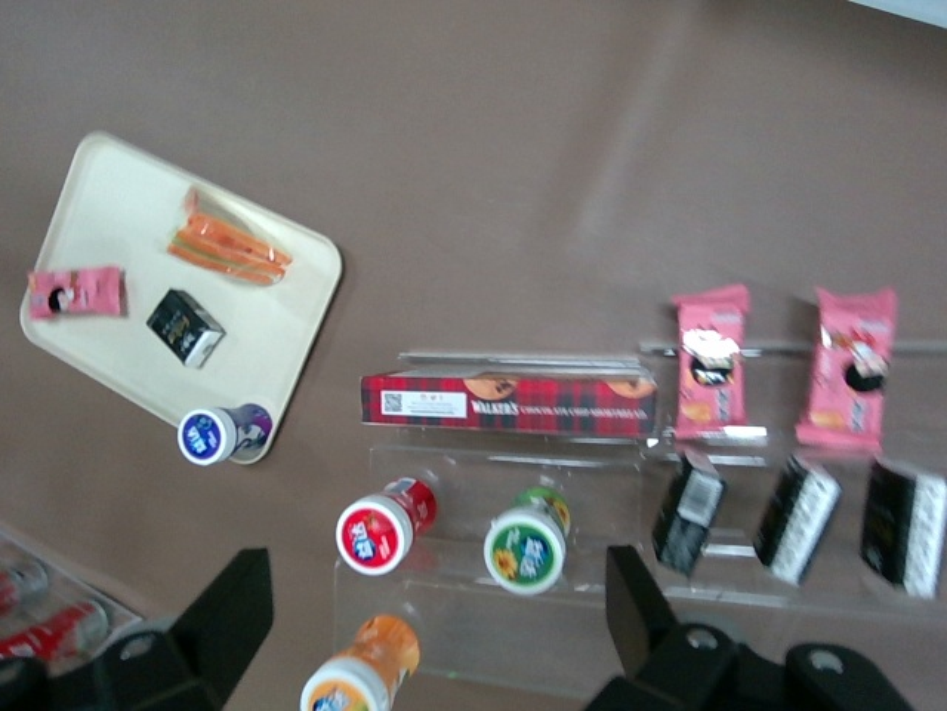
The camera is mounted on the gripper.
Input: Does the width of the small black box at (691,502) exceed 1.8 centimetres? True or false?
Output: True.
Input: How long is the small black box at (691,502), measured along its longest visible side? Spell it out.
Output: Eight centimetres.
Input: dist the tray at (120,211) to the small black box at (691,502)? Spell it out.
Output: Sixty-nine centimetres.
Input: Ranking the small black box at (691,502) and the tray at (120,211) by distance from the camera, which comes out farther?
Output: The tray.
